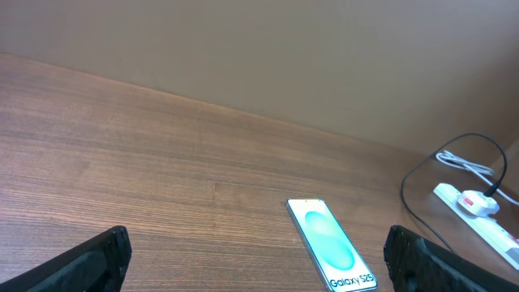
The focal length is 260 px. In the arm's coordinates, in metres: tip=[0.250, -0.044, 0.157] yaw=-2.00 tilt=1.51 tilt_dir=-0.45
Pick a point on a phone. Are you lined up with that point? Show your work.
Phone: pixel (345, 272)
Spot straight below the gripper: below the image
Gap right in the image ≈ 0.163 m
Gap up in the image ≈ 0.127 m
Image right, in the arm's axes = (cos(yaw), sin(yaw)) = (cos(-2.00), sin(-2.00)) = (-0.416, -0.909)
Image up, in the arm's axes = (-sin(yaw), cos(yaw)) = (0.909, -0.416)
Move = gap right × image right + gap up × image up = 0.163 × (-0.416, -0.909) + 0.127 × (0.909, -0.416) = (0.048, -0.201) m
Goal = tip + move = (0.250, -0.044) + (0.048, -0.201) = (0.298, -0.245) m
Length of the move = √(0.048² + (-0.201)²) = 0.207 m
Lined up (within 0.02 m)? 0.207 ≥ 0.02, so no
